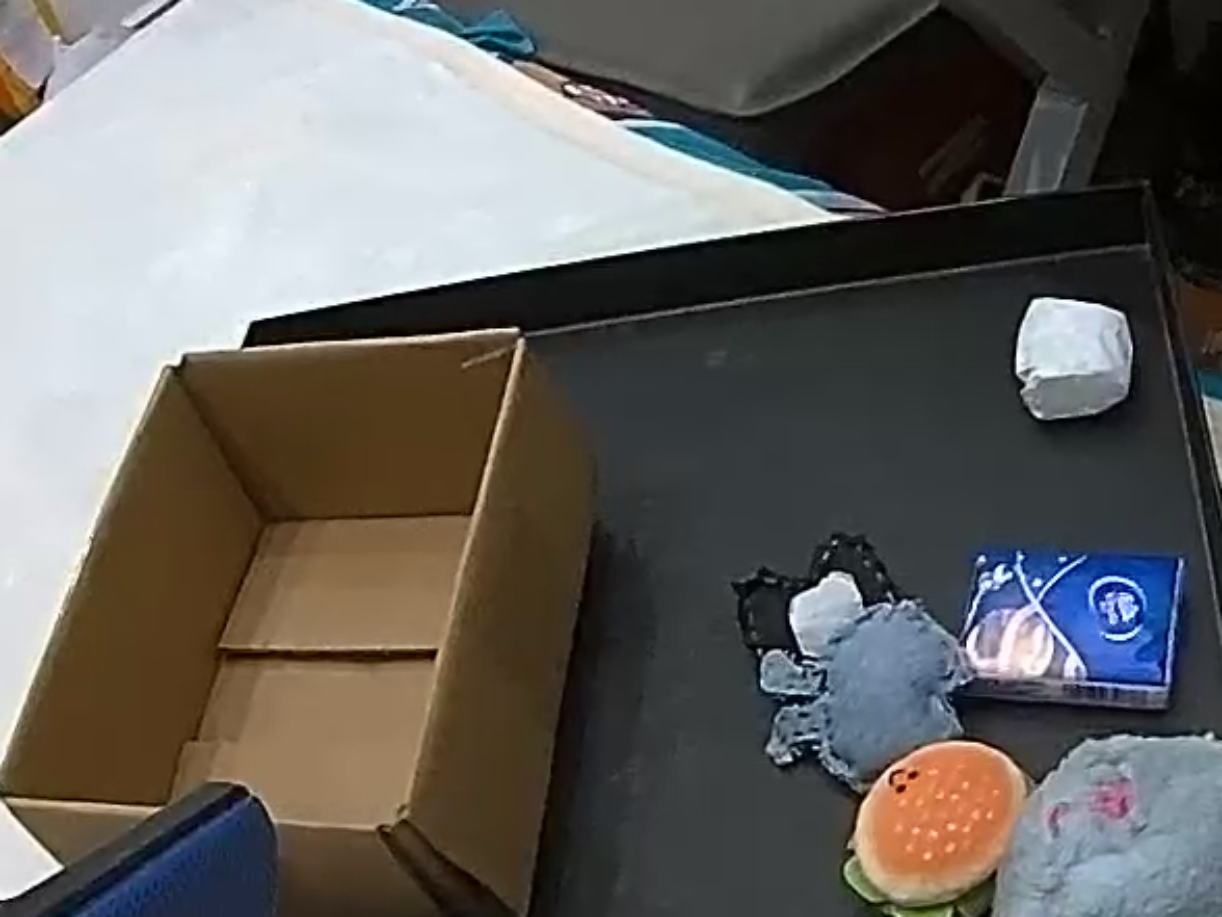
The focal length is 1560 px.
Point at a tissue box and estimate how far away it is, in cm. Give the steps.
Location: (1056, 624)
Opposite edges: (964, 617), (1177, 635)
Apparent span = √((1177 − 964)² + (635 − 617)²) = 214 px
Actual span ≈ 7.3 cm
Depth = focal length × actual span ÷ apparent span = 1560 × 7.3 ÷ 214 = 53.2 cm
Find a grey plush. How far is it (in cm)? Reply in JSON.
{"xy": [1137, 857], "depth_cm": 40.6}
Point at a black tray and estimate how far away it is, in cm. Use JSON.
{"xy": [780, 389], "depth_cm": 64.3}
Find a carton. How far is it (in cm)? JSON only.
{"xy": [329, 577], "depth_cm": 61.5}
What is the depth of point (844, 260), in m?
0.664
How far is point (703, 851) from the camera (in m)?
0.510
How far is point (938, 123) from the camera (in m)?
0.973
